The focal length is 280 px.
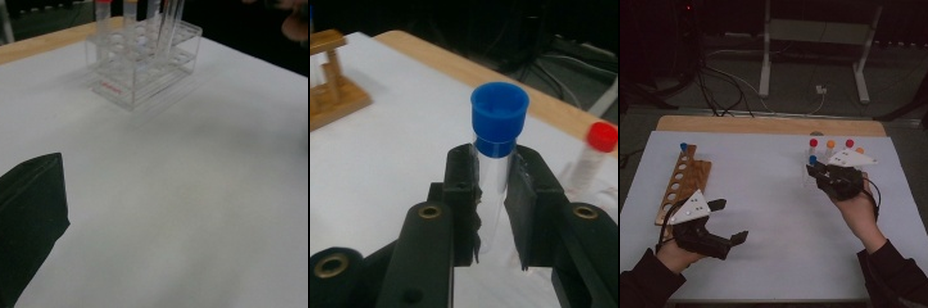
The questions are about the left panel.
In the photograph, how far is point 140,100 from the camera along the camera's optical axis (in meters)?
0.38

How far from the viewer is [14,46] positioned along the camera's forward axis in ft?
1.65

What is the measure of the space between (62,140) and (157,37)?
18.6 centimetres

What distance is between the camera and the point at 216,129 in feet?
1.17

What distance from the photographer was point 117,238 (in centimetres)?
23.4

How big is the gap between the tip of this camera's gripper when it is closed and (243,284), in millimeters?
147

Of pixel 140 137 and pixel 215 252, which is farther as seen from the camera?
pixel 140 137

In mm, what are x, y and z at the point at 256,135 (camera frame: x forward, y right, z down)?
(355, 133, -24)

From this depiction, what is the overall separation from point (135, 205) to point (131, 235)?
31 mm

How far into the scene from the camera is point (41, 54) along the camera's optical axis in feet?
1.48

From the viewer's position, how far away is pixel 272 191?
286 millimetres

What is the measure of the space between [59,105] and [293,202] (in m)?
0.29

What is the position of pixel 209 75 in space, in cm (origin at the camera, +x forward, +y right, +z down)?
(46.5, 9.4, -13.3)

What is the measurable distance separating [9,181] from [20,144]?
0.825ft

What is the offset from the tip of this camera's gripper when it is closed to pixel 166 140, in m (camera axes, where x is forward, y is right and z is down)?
(0.218, -0.003, -0.024)

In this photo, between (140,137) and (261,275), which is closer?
(261,275)

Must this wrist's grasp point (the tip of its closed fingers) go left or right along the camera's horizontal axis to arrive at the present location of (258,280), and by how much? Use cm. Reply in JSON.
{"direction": "right", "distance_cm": 6.6}

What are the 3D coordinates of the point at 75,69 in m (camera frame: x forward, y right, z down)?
(0.428, -0.118, -0.127)

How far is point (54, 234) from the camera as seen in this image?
8.5 centimetres

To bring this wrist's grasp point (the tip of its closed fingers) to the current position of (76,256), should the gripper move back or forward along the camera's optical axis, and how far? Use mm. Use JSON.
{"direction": "forward", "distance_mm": 107}

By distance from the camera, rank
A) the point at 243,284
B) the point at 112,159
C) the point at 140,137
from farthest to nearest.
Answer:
the point at 140,137 > the point at 112,159 > the point at 243,284

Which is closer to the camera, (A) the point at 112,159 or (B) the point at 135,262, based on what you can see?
(B) the point at 135,262

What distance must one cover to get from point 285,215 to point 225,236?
71mm

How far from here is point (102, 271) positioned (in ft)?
0.70

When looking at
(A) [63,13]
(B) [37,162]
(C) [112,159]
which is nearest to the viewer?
(B) [37,162]

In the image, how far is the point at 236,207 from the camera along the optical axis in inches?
10.51

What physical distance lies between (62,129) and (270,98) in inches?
12.25
